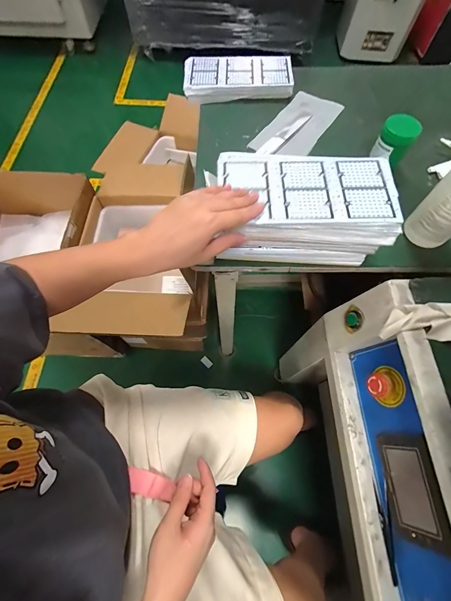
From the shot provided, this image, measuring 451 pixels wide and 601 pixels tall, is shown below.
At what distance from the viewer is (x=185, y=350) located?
112.5cm

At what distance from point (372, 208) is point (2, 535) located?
0.49m

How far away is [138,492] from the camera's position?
1.404 ft

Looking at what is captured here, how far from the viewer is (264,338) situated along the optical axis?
1127mm

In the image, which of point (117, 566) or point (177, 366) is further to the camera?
point (177, 366)

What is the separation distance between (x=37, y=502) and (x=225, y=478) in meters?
0.37

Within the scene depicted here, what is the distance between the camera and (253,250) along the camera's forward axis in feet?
1.46

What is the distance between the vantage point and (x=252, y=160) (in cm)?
40.5

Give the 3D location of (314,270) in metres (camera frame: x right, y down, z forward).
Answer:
(0.157, -0.053, 0.485)

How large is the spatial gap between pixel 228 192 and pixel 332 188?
14.8cm

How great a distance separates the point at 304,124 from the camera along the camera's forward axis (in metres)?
0.61

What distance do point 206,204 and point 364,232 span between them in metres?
0.23

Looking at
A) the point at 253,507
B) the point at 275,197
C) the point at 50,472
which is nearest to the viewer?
the point at 50,472

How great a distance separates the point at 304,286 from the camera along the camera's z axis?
826 mm

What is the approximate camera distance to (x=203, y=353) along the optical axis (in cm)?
112.3

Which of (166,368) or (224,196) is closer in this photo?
(224,196)

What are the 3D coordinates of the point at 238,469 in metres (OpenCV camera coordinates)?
(0.025, 0.317, 0.520)

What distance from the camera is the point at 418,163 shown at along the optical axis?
21.91 inches

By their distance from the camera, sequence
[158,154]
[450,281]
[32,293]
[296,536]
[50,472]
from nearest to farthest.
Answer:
[50,472]
[32,293]
[450,281]
[296,536]
[158,154]

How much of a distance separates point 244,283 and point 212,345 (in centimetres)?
30.2

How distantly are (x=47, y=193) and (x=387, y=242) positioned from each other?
0.95m

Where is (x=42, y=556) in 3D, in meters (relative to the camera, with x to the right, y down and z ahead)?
(-0.149, 0.209, 0.227)

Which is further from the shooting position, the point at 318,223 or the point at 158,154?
the point at 158,154
